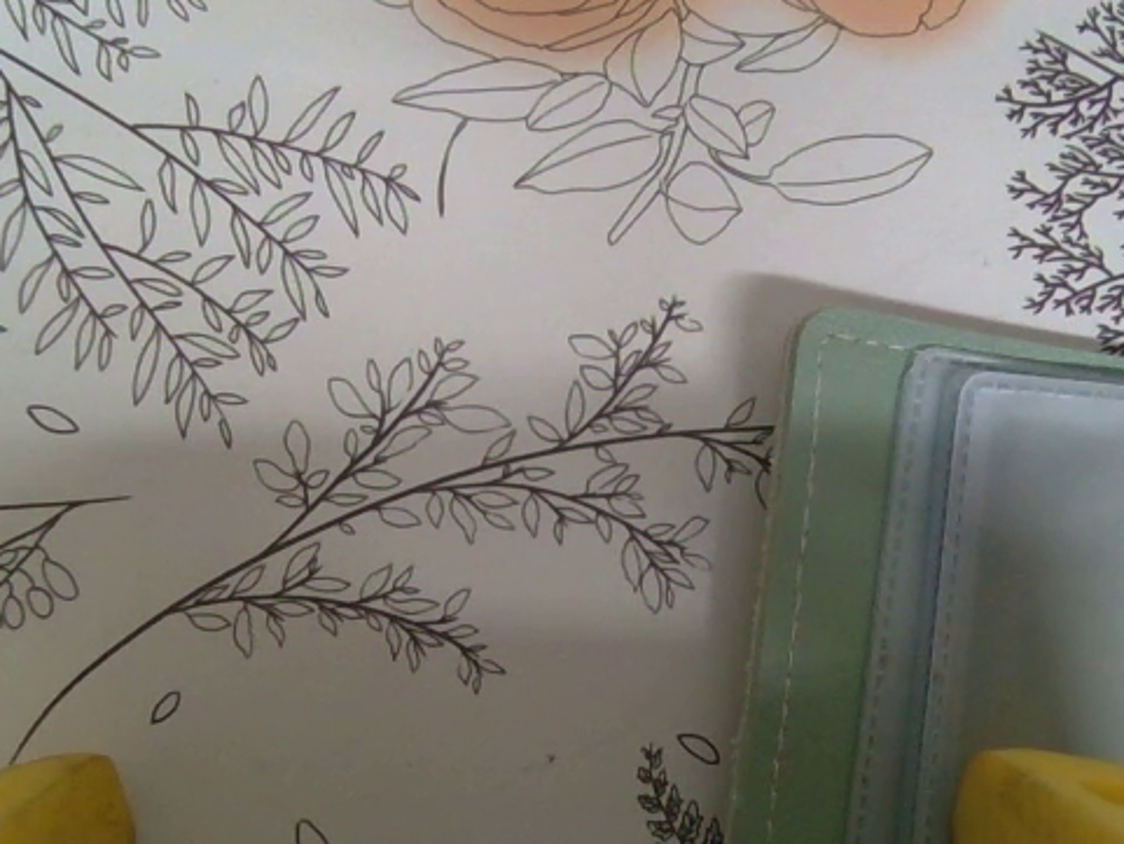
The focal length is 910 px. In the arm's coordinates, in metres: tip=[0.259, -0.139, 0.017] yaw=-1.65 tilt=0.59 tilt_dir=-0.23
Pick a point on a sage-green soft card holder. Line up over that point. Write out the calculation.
Sage-green soft card holder: pixel (800, 805)
Going straight down, the gripper lands at: (568, 777)
Offset right in the image ≈ 0.024 m
Offset up in the image ≈ -0.003 m
Image right, in the arm's axes = (cos(yaw), sin(yaw)) = (cos(-1.65), sin(-1.65)) = (-0.079, -0.997)
Image up, in the arm's axes = (-sin(yaw), cos(yaw)) = (0.997, -0.079)
Move = offset right × image right + offset up × image up = 0.024 × (-0.079, -0.997) + (-0.003) × (0.997, -0.079) = (-0.005, -0.024) m
New position = tip + move = (0.259, -0.139) + (-0.005, -0.024) = (0.254, -0.163) m
Distance to move = √((-0.005)² + (-0.024)²) = 0.025 m
Lined up already (within 0.02 m)? 0.025 ≥ 0.02, so no
